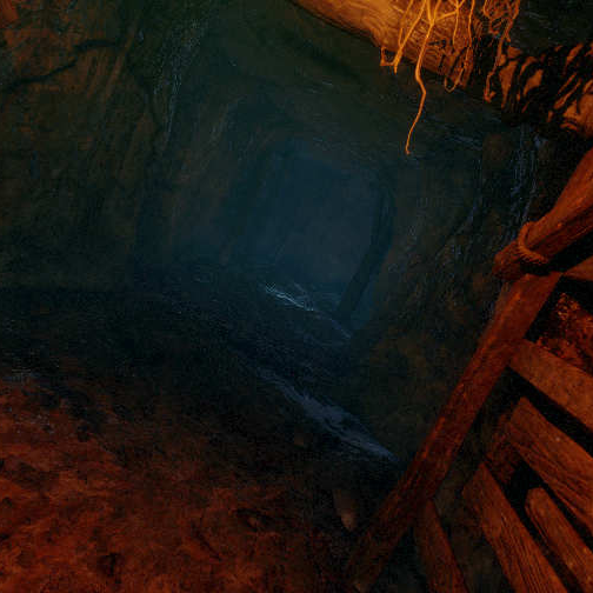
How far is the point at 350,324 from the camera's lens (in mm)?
11639

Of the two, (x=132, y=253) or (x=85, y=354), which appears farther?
(x=132, y=253)

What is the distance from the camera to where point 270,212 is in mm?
14856

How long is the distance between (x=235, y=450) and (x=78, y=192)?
4066 millimetres

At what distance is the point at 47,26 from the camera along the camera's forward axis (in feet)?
12.5

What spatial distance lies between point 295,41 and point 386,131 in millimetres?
2439

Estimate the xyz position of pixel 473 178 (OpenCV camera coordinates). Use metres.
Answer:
(3.10, -2.06, 6.37)

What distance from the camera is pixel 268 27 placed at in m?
5.44

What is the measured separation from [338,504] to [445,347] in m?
2.35

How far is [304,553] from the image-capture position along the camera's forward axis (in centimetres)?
295

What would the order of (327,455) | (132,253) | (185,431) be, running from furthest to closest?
(132,253) → (327,455) → (185,431)

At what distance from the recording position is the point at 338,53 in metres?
4.75

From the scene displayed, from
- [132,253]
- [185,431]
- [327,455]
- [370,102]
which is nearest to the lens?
[185,431]

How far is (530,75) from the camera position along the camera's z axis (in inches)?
90.7

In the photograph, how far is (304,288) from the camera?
43.8ft

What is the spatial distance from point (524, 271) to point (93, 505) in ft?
11.0

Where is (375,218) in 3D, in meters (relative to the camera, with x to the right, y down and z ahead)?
(2.46, -2.39, 11.38)

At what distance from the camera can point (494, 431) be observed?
298cm

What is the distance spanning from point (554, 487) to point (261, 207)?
13682 mm

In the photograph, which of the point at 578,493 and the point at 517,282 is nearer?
the point at 578,493

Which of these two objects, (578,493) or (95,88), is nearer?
(578,493)

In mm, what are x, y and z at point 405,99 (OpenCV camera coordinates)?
(1480, -2648, 5003)

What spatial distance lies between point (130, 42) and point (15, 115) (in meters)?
1.61
